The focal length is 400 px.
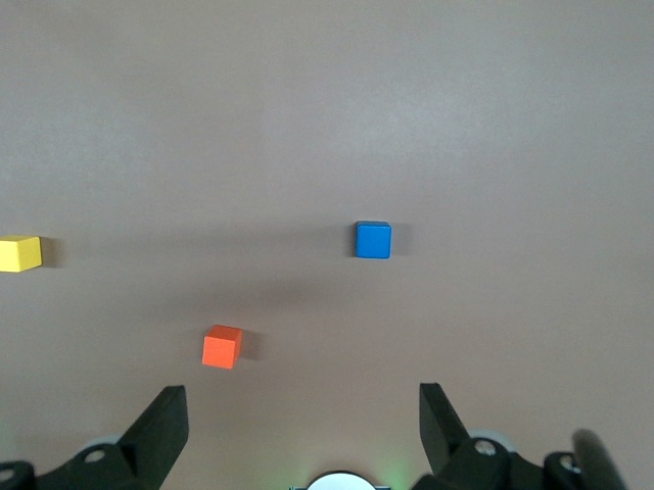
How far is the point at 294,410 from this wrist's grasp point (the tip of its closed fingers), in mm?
583

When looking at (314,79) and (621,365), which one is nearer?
(314,79)

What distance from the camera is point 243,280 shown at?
65.5 cm

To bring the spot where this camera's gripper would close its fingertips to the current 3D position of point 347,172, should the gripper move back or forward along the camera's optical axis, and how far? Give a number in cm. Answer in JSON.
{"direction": "forward", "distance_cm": 45.0}

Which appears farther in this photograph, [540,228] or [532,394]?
[532,394]

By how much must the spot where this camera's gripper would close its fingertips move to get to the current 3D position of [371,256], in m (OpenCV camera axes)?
(0.073, -0.045, 0.425)

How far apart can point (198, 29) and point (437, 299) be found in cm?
55.6

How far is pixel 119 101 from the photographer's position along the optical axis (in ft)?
1.991

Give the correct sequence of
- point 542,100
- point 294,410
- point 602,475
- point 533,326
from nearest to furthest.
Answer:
point 602,475 < point 542,100 < point 533,326 < point 294,410

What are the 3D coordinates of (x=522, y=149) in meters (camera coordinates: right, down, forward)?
(0.292, -0.147, 0.595)

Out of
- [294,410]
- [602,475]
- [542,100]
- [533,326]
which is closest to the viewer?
[602,475]

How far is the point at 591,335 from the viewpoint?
0.646 metres

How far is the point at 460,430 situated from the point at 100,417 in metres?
0.799

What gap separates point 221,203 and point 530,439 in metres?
0.668

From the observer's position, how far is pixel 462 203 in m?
0.614

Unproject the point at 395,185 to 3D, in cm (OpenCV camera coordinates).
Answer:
(10.3, -9.5, 61.4)

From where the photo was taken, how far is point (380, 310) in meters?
0.654

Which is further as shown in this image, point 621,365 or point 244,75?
point 621,365

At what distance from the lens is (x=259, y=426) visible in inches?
27.81

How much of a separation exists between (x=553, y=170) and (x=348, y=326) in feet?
1.317

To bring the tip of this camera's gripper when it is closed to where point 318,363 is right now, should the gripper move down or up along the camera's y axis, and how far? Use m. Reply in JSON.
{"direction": "down", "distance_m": 0.141}

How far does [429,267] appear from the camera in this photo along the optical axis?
63.6 cm

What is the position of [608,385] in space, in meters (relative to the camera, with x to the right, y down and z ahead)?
(0.472, 0.235, 0.662)

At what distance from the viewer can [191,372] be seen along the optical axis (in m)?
0.691

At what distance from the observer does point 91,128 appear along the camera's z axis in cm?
61.6

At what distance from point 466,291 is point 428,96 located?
0.311m

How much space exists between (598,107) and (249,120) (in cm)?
52.0
